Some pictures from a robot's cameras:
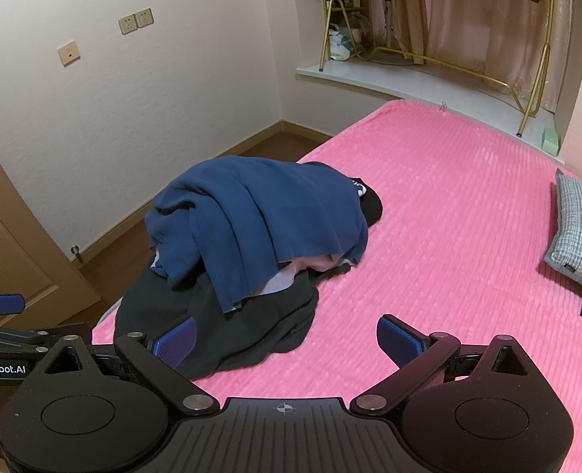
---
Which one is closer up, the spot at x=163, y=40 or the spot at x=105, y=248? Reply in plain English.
Measured from the camera, the closer of the spot at x=163, y=40 and the spot at x=105, y=248 is the spot at x=163, y=40.

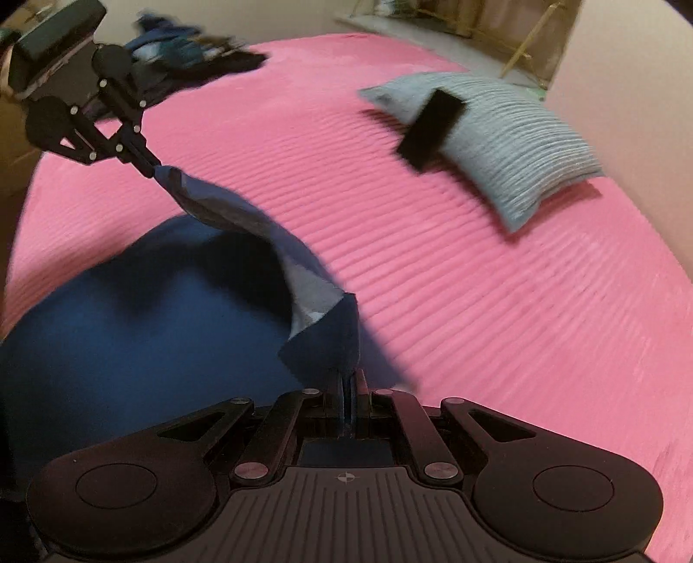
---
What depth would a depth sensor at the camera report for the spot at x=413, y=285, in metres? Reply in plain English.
The camera depth at the spot at x=413, y=285 is 0.405 meters.

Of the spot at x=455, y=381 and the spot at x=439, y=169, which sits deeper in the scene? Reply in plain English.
Of the pair the spot at x=455, y=381 and the spot at x=439, y=169, the one farther out is the spot at x=439, y=169.

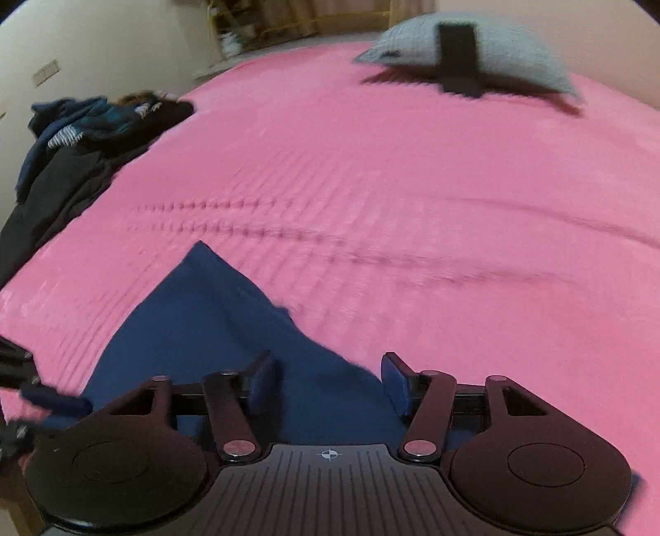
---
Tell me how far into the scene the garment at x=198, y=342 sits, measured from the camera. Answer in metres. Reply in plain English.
The distance from the camera to the garment at x=198, y=342 is 0.163 meters.

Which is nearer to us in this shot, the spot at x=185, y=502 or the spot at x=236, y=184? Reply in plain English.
Of the spot at x=185, y=502 and the spot at x=236, y=184, nearest the camera position is the spot at x=185, y=502.

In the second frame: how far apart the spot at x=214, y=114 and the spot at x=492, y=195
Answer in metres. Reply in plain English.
The distance separating the spot at x=214, y=114 and the spot at x=492, y=195 is roughly 0.574 meters.

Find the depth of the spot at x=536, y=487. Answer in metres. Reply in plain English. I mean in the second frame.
The distance between the lens and the spot at x=536, y=487 is 0.048 meters.

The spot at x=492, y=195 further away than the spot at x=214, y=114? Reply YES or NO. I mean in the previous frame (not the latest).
NO

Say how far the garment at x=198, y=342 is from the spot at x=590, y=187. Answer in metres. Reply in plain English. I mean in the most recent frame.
The 3D distance between the garment at x=198, y=342 and the spot at x=590, y=187 comes to 0.421 meters.

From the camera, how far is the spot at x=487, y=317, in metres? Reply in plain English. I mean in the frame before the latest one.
The estimated depth of the spot at x=487, y=317 from the camera is 0.396 meters.

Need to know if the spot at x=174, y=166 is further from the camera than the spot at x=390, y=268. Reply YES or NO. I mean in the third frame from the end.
YES

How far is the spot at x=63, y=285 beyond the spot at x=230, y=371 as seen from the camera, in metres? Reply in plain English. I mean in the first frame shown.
The difference in camera distance, the spot at x=63, y=285 minus the spot at x=230, y=371, is 0.645 meters.

